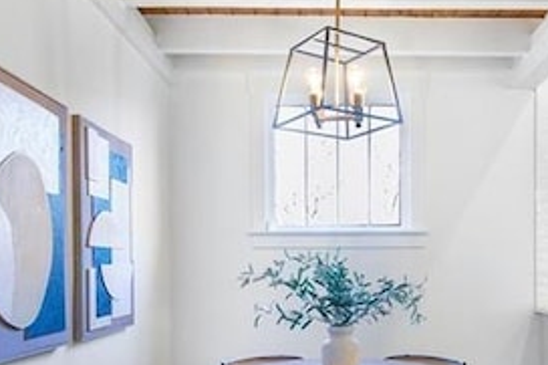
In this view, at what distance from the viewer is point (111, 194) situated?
110 inches

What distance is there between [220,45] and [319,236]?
1277 mm

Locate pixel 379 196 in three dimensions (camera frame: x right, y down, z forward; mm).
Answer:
(715, 107, 3846)

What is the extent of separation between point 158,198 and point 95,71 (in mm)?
1010

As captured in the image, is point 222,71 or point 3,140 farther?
point 222,71

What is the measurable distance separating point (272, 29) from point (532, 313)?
2378mm

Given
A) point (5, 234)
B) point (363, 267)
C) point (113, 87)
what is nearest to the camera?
point (5, 234)

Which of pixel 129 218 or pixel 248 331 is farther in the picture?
pixel 248 331

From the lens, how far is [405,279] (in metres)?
3.57

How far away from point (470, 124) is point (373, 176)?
705mm

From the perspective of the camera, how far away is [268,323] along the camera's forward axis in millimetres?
3696

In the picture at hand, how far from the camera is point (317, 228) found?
148 inches

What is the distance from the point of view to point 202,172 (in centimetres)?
389

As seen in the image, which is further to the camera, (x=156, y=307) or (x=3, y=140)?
(x=156, y=307)

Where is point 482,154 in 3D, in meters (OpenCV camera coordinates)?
(1.36, -0.17, 3.72)

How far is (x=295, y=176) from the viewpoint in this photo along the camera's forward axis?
12.9 feet

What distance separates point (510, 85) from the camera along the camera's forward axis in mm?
3757

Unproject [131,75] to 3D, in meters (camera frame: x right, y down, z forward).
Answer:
(-0.72, -0.53, 3.28)

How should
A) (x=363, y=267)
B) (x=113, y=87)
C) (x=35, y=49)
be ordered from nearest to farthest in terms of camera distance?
(x=35, y=49) → (x=113, y=87) → (x=363, y=267)

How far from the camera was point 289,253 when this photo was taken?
12.1ft

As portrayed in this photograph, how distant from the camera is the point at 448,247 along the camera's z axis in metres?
3.65

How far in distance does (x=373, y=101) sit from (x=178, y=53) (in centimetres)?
125

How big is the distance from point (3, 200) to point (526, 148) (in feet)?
10.1
